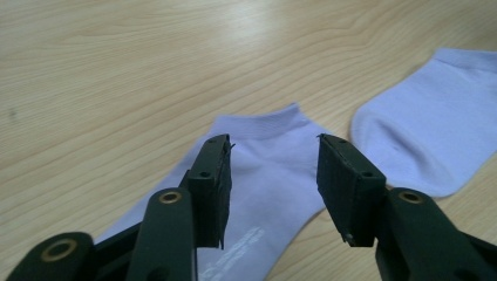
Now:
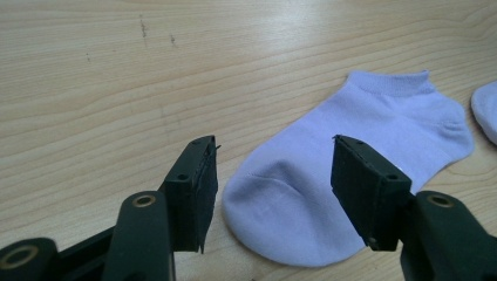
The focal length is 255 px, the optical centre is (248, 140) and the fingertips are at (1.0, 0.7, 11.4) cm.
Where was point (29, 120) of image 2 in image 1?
out of view
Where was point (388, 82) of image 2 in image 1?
[254, 124]
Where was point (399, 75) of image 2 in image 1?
[264, 114]
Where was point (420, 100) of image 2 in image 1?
[292, 136]
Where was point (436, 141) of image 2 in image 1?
[306, 186]
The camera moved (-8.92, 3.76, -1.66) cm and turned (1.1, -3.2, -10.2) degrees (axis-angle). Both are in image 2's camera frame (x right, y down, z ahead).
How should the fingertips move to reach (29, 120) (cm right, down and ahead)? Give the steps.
In image 1: out of view, so can't triangulate
Depth ≈ 15.8 cm
Right of the camera = (x - centre x) × depth / focal length = (29 - 248) × 15.8 / 255 = -13.6 cm
Down from the camera = (y - centre y) × depth / focal length = (120 - 140) × 15.8 / 255 = -1.2 cm
Offset = (right, down, depth) - fingertips = (-13.6, -1.2, 15.8) - (1.0, 0.7, 11.4) = (-14.6, -1.9, 4.4) cm
Between the fingers? no
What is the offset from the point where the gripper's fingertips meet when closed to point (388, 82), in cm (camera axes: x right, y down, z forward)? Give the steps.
In image 1: (254, 124)
Lens distortion: small
Corrected for the turn = (254, 124) rotated by (-1.1, 3.2, 10.2) degrees = (271, 131)
Shift in x = 271 - 388 = -117 px
Pixels from centre = 271 - 248 = 23 px
Depth = (focal length × move right - pixels from centre × move ahead) / shift = (255 × (-8.92) - 23 × (-1.66)) / (-117) = (-2274.6 - (-38.18)) / (-117) = -2236.42 / (-117) = 19.1 cm
Right of the camera = (x - centre x) × depth / focal length = (388 - 248) × 19.1 / 255 = 10.5 cm
Down from the camera = (y - centre y) × depth / focal length = (82 - 140) × 19.1 / 255 = -4.3 cm
Offset = (right, down, depth) - fingertips = (10.5, -4.3, 19.1) - (1.0, 0.7, 11.4) = (9.5, -5.0, 7.7) cm
Between the fingers? no
